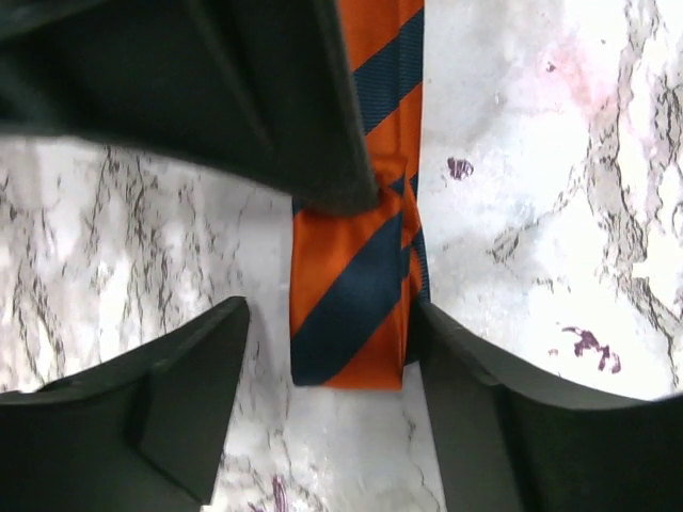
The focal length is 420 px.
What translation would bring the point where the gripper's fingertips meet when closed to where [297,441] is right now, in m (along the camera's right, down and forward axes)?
(-0.011, 0.049, 0.008)

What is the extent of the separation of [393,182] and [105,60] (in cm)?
7.9

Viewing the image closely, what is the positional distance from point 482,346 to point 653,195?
105 millimetres

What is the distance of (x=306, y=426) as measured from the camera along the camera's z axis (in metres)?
0.157

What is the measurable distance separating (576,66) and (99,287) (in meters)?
0.197

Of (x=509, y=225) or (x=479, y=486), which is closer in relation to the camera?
(x=479, y=486)

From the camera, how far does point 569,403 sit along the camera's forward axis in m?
0.062

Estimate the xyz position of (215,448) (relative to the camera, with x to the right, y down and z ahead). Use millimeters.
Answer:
(-37, 53, 117)

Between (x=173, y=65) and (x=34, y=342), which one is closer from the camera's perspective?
(x=173, y=65)

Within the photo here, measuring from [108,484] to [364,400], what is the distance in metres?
0.100

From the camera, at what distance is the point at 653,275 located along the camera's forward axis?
15.2 centimetres

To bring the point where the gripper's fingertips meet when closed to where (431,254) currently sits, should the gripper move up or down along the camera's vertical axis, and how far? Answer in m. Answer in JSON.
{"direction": "up", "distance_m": 0.021}

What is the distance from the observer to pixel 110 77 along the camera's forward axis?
3.38 inches

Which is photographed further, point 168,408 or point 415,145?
point 415,145

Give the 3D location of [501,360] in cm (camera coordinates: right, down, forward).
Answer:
(3.4, 2.2, 9.1)

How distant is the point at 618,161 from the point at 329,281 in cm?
11.6

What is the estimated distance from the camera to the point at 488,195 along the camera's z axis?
0.504 ft

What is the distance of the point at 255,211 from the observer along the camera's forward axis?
0.514ft

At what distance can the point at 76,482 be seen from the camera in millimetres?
61

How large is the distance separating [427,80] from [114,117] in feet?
0.356

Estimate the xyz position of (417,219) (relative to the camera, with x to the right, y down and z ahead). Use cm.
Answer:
(2.4, -1.4, 13.6)

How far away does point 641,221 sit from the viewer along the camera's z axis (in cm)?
15.1

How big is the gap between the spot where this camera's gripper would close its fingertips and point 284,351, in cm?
2.3

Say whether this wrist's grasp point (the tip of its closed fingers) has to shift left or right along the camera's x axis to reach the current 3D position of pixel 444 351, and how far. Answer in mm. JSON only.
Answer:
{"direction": "right", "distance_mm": 32}

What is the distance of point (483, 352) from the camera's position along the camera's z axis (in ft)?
0.314
